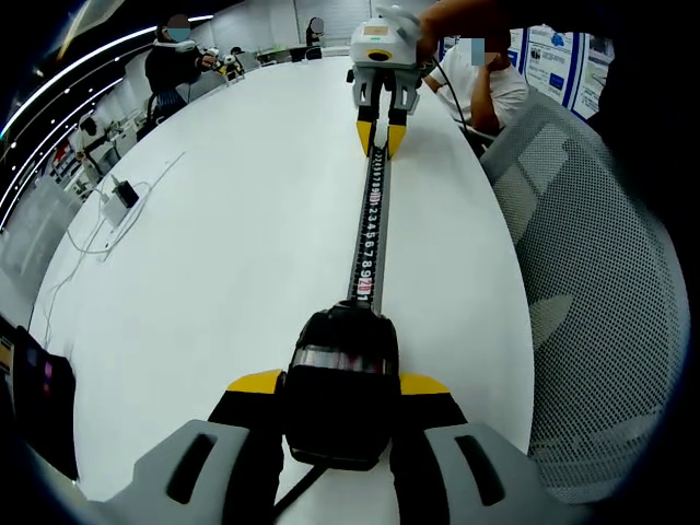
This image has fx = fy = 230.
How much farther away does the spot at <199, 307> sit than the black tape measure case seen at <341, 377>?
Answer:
Roughly 10.7 cm farther from the camera.
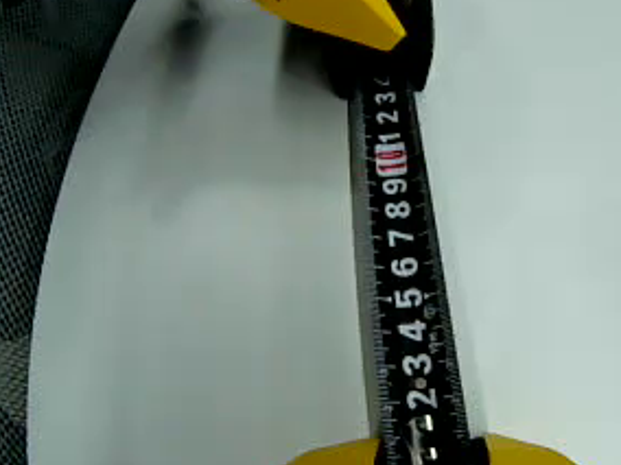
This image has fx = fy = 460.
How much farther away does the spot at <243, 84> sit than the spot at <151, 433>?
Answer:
Roughly 5.3 cm farther from the camera.
